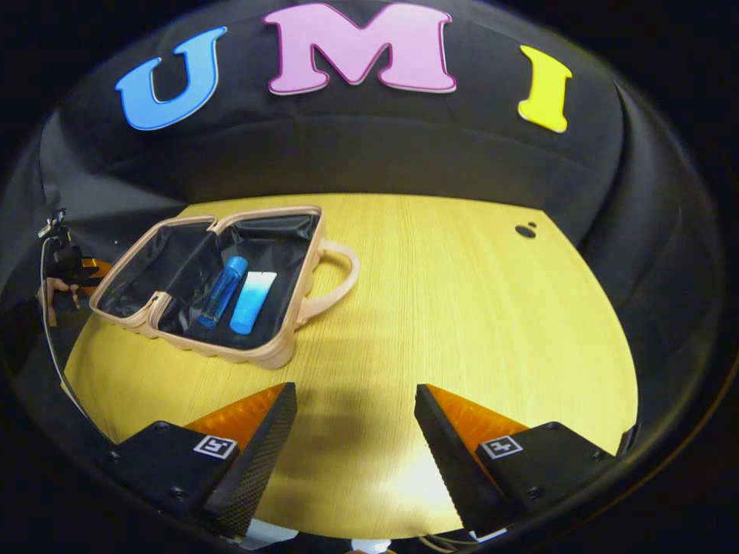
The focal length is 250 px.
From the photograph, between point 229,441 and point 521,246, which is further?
point 521,246

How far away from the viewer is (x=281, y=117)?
14.64 inches

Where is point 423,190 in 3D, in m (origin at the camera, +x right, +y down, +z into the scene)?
(0.134, -0.240, 0.562)

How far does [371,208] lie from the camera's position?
546 mm

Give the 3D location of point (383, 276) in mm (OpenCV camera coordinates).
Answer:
(23, -1, 394)

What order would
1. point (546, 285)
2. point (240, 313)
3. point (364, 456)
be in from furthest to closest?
point (546, 285), point (240, 313), point (364, 456)

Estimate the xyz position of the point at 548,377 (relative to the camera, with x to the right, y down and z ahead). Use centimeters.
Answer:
(25.7, 15.6, 25.1)

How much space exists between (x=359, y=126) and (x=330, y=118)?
0.061 metres

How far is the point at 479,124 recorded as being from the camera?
1.258 feet

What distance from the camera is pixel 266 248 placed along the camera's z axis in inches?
17.13

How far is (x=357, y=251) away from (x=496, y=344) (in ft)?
0.948

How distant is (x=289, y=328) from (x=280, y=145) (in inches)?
17.14

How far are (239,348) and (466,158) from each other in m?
0.605

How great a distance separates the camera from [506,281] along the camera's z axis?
0.388 meters

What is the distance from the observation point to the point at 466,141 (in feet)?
1.403

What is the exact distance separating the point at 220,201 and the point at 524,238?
0.798m

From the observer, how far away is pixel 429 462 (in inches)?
7.43

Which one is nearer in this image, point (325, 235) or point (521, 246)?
point (325, 235)

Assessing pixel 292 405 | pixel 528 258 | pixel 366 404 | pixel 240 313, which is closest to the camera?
pixel 292 405

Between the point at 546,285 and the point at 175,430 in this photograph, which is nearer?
the point at 175,430

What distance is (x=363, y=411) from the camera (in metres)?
0.240

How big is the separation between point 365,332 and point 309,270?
125 millimetres

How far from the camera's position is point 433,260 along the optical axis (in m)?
0.424
